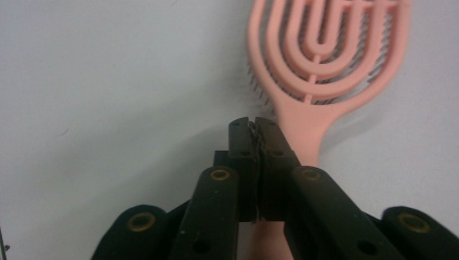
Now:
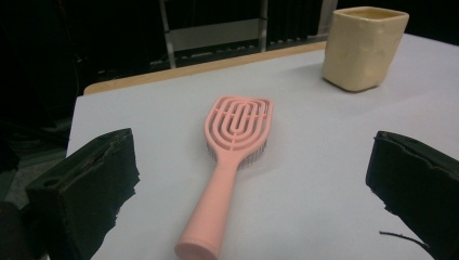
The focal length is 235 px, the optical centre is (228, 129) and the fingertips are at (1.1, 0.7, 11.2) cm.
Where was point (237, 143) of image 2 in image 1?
[323, 85]
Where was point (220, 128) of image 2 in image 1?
[283, 39]
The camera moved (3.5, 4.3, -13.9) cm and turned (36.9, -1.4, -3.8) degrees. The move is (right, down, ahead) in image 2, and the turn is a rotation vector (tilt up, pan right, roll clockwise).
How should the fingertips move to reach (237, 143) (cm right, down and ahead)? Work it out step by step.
Match in image 1: (323, 85)
Lens distortion: small
With the camera's turn undone = (323, 85) rotated by (-36.9, 1.4, 3.8) degrees = (338, 253)
Disparity in y = 253 - 143 = 110 px
Pixels from centre = 253 - 129 = 124 px
Depth = (focal length × move down - pixels from centre × move ahead) / disparity = (235 × 4.3 - 124 × (-13.9)) / 110 = (1010.5 - (-1723.6)) / 110 = 2734.1 / 110 = 24.9 cm
Right of the camera = (x - centre x) × depth / focal length = (237 - 228) × 24.9 / 235 = 1.0 cm
Down from the camera = (y - centre y) × depth / focal length = (143 - 129) × 24.9 / 235 = 1.5 cm
Offset = (right, down, depth) - fingertips = (1.0, 1.5, 24.9) - (1.1, 0.7, 11.2) = (-0.1, 0.8, 13.7) cm
Would closing now pinch that exact spot? no
